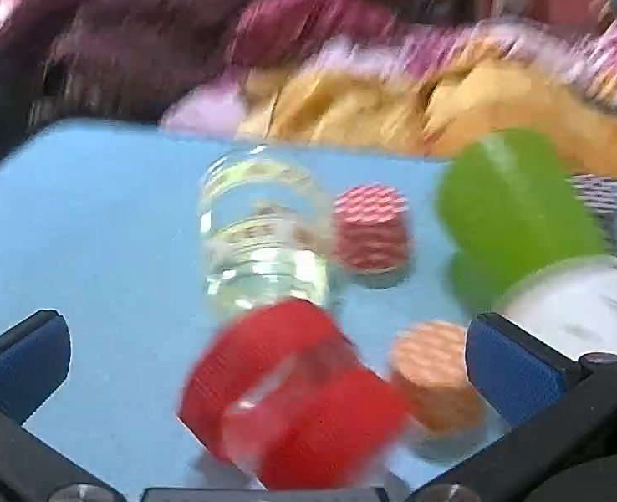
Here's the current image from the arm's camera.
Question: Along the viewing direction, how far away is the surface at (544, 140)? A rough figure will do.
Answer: ~11 inches

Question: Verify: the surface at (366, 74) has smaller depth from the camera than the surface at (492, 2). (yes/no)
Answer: yes

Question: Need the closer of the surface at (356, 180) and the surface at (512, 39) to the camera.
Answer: the surface at (356, 180)

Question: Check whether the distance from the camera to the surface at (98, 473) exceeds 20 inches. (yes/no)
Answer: no

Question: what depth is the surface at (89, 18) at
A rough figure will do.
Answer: ~45 inches

